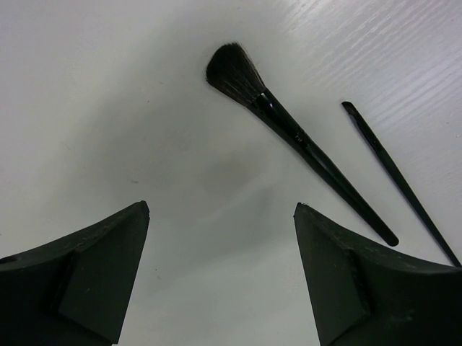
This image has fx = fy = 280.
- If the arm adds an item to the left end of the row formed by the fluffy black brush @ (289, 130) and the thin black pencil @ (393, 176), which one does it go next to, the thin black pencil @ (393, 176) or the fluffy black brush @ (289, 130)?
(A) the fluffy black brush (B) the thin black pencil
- (A) the fluffy black brush
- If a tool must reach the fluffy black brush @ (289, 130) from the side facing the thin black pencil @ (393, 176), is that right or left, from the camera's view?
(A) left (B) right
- (B) right
